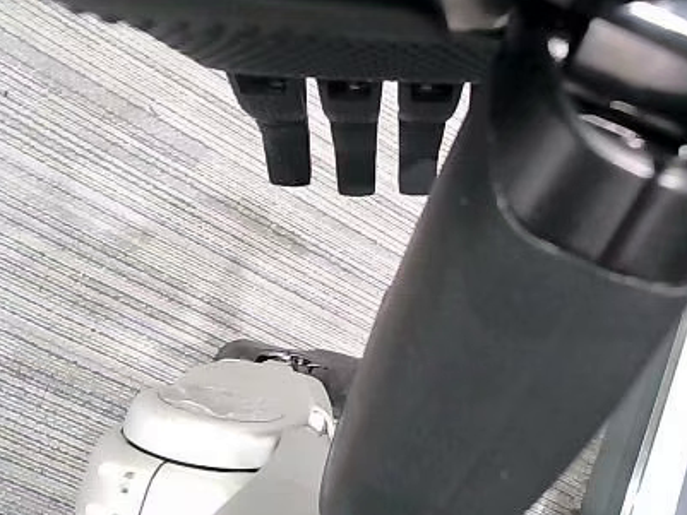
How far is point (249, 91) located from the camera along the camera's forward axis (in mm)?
119

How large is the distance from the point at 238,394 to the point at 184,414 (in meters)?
0.057

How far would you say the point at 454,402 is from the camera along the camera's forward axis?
69 mm

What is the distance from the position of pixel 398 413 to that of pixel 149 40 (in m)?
0.576

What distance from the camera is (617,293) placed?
0.053 meters

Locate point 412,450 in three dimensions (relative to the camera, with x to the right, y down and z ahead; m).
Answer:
(0.010, 0.029, 0.077)

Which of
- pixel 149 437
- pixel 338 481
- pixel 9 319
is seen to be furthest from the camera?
pixel 9 319

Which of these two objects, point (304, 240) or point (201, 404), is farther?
point (304, 240)

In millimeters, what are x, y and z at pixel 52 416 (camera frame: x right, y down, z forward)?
(-273, 151, 528)

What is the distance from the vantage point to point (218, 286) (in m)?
0.558

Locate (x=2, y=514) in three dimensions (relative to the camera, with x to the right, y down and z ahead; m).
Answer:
(-0.310, 0.236, 0.517)

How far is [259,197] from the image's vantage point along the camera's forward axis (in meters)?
0.567

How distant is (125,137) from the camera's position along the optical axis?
548 mm

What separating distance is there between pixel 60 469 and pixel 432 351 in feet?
1.865

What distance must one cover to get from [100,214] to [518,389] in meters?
0.547

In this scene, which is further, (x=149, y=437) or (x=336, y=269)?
(x=336, y=269)

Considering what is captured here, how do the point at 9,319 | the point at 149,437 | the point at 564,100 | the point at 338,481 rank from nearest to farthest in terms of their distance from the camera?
the point at 564,100 → the point at 338,481 → the point at 149,437 → the point at 9,319

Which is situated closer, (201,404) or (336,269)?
(201,404)

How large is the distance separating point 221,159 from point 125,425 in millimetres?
349

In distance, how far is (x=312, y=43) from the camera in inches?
2.57

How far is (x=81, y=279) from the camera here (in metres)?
0.537

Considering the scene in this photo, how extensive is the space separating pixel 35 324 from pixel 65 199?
4.81 inches

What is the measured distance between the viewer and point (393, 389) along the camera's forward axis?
75mm
